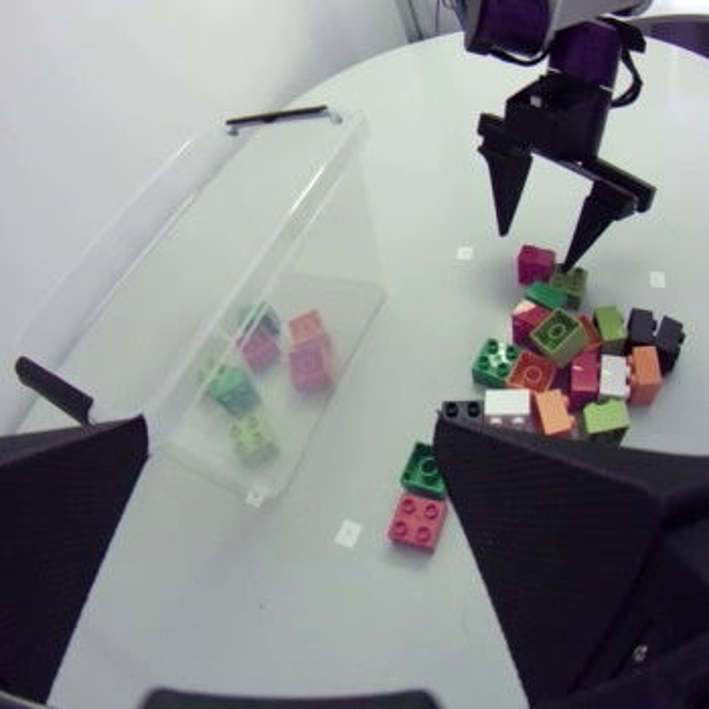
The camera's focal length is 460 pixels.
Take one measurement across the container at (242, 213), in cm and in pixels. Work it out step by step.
Physical size ≈ 23.3 cm
Edge pixels: (128, 205), (356, 349)
Apparent size = √((356 - 128)² + (349 - 205)²) = 270 px
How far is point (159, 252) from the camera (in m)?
0.40
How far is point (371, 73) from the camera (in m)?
0.82
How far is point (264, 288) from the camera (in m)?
0.25
